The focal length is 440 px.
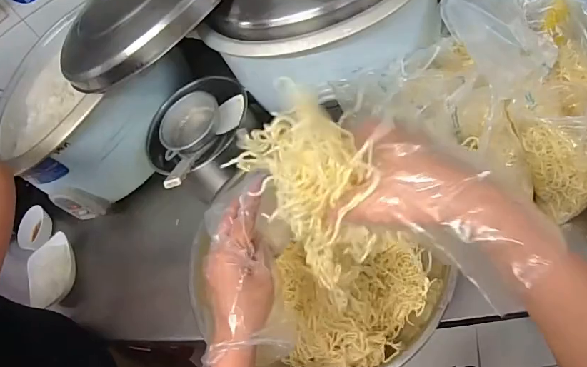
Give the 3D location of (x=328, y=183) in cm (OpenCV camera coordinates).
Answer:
(2.3, 0.0, 28.8)

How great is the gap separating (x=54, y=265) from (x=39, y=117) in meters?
0.31

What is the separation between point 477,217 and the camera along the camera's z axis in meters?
0.24

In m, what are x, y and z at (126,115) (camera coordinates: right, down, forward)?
(-0.289, -0.120, 0.712)

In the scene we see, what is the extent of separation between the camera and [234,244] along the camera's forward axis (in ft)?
1.34

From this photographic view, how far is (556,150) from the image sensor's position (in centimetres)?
49.7

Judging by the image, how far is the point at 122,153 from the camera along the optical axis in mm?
736

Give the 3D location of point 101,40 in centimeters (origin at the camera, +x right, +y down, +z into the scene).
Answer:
(-31.2, -23.1, 62.8)

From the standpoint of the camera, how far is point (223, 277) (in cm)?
40.5

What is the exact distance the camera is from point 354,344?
499mm

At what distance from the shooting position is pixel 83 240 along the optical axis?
0.93 metres

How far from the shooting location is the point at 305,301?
537 millimetres

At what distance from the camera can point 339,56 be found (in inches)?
22.66
